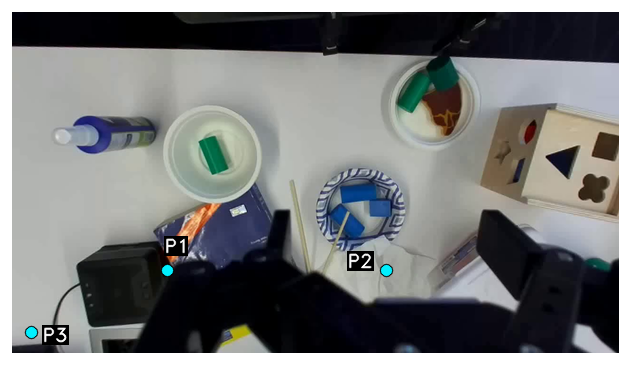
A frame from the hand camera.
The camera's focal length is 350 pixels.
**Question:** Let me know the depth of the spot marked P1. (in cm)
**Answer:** 60.0 centimeters

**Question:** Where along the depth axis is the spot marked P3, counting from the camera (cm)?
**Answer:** 67.3 centimeters

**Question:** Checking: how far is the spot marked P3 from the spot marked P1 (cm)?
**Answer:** 33.3 centimeters

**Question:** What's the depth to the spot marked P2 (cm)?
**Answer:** 65.2 centimeters

